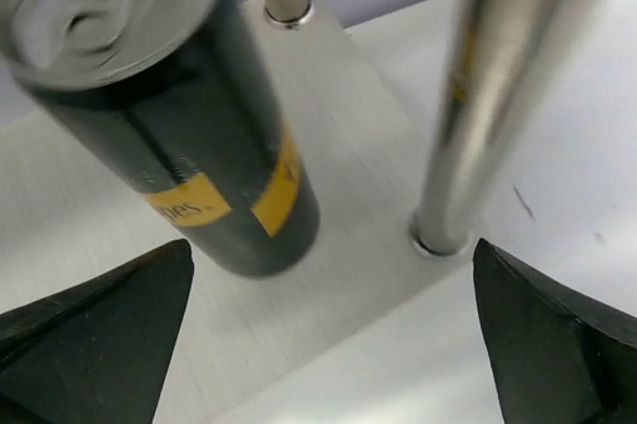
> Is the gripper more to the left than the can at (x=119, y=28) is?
nope
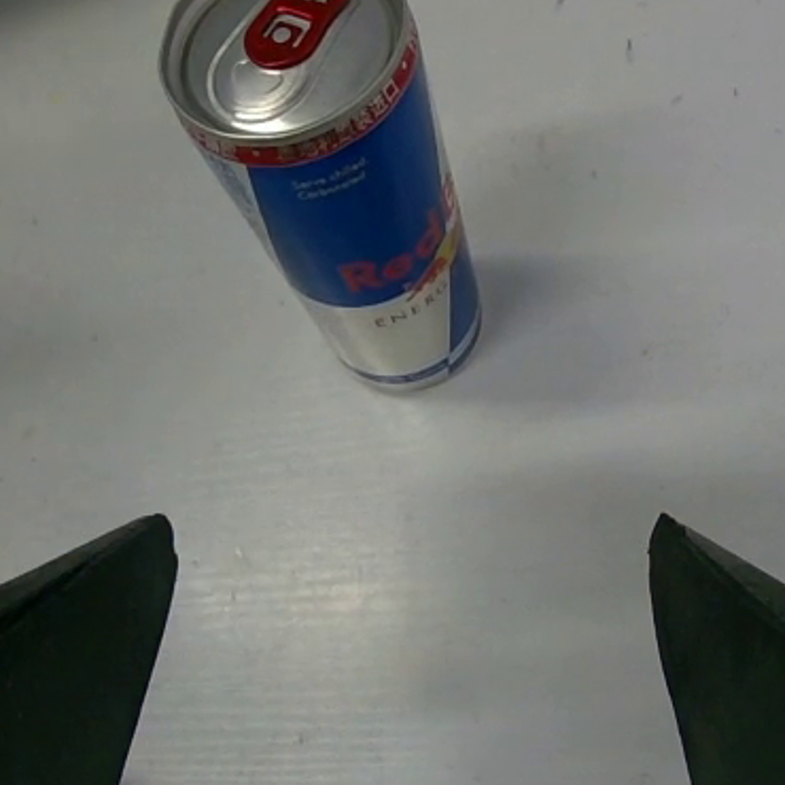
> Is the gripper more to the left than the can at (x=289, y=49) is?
nope
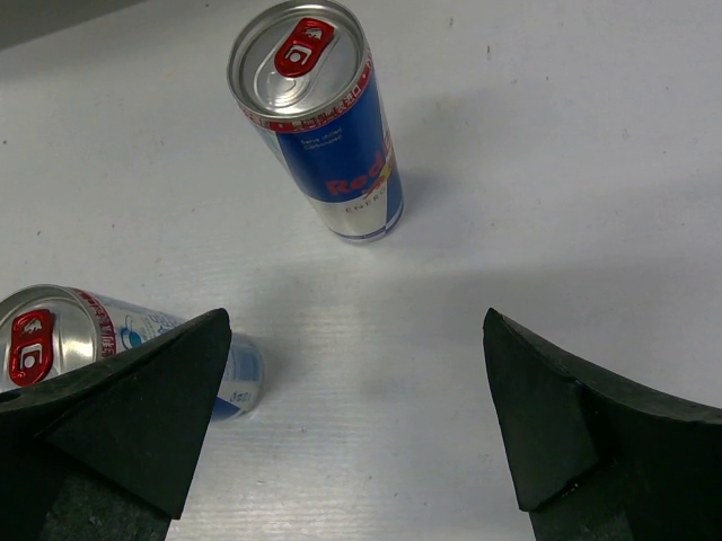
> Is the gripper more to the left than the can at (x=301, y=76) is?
nope
